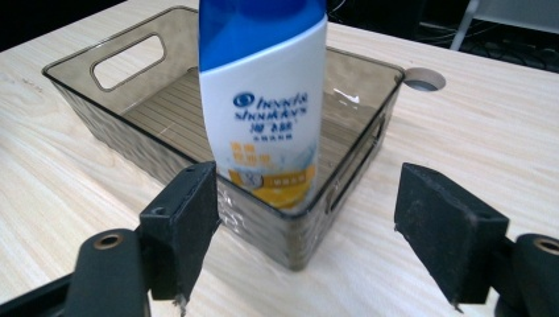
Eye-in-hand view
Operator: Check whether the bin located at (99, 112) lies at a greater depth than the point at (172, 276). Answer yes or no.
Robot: Yes
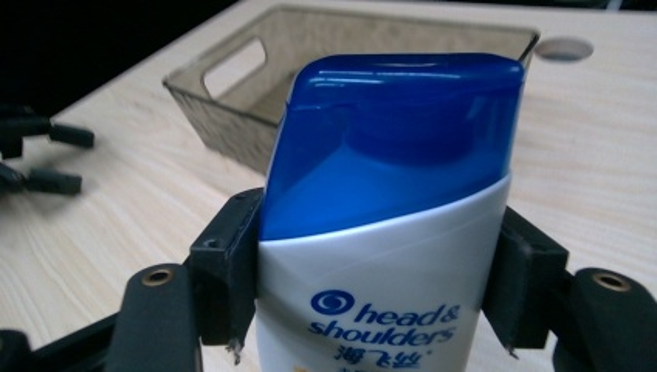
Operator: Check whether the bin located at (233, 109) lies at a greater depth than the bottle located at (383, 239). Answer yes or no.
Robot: Yes
